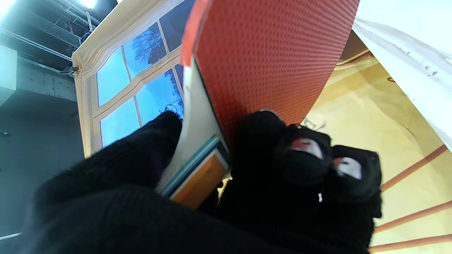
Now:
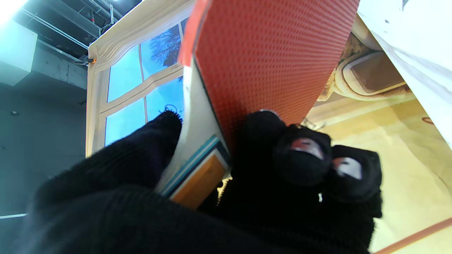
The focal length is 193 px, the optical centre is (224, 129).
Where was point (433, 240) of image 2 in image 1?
[406, 183]
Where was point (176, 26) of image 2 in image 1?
[155, 24]
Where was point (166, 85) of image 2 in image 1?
[154, 82]
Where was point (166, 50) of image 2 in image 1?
[149, 48]
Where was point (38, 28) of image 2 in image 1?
[18, 45]
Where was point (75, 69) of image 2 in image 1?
[60, 82]
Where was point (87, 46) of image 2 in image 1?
[70, 57]
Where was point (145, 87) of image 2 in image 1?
[133, 87]
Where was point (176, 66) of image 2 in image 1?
[160, 63]
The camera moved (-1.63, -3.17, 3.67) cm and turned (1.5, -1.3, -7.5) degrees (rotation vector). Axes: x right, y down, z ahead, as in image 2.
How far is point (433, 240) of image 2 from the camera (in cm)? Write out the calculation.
Same point in image 1: (406, 183)
Lens distortion: too large to triangulate
Depth by eye: about 33.6 cm
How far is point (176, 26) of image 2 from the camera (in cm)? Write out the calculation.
Same point in image 1: (155, 24)
Lens distortion: small
Corrected for the turn = (155, 24) rotated by (-1.5, 1.3, 7.5) degrees = (174, 24)
Parallax in x = 174 - 176 = -2 px, too small to triangulate
Depth by eye: about 79.3 cm
